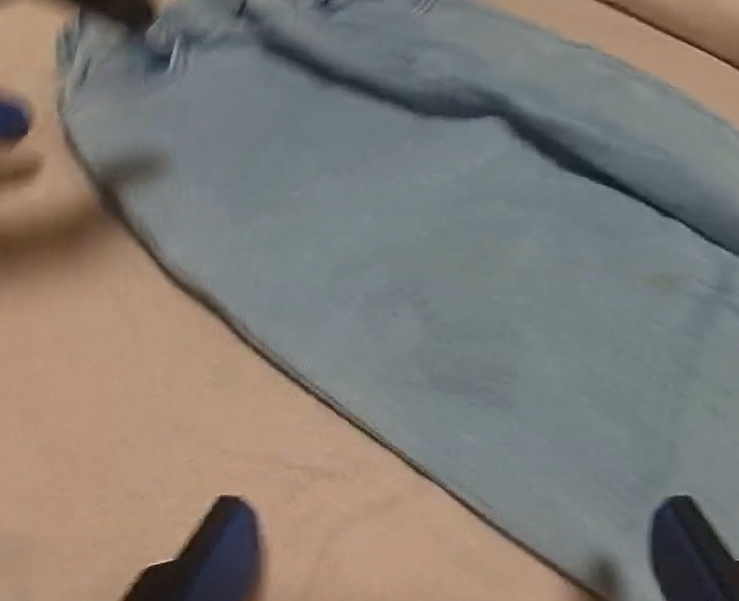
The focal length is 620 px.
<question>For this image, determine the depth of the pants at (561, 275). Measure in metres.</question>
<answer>0.190 m.</answer>
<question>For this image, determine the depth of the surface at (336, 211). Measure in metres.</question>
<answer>0.196 m.</answer>
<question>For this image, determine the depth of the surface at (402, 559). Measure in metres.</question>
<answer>0.120 m.</answer>
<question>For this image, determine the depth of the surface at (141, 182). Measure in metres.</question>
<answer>0.192 m.</answer>
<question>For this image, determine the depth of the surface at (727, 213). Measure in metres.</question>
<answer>0.215 m.</answer>
